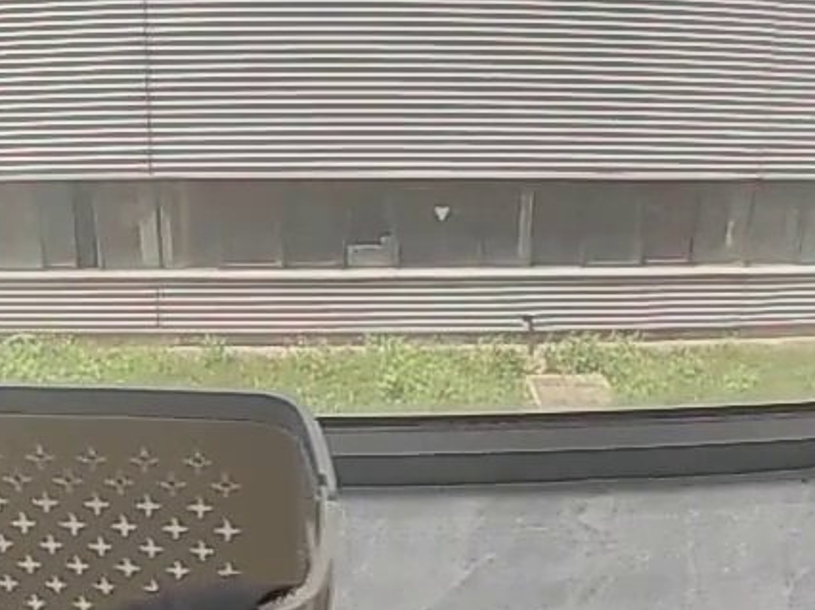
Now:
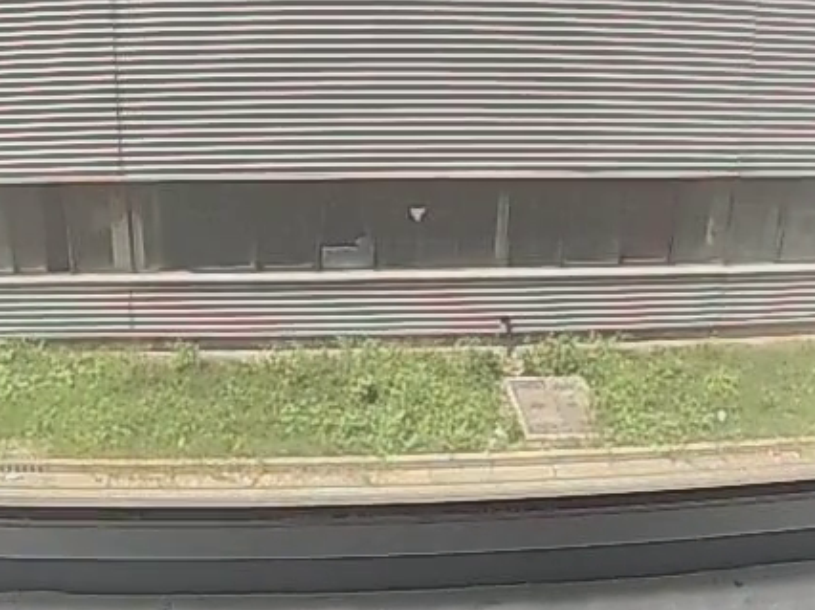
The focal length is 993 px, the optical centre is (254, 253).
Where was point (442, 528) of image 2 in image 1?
[557, 434]
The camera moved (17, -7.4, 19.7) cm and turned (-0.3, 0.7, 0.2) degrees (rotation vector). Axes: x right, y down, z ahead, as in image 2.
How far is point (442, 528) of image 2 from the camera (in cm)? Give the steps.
In image 1: (557, 434)
Lens distortion: too large to triangulate
Depth by eye ≈ 104.9 cm
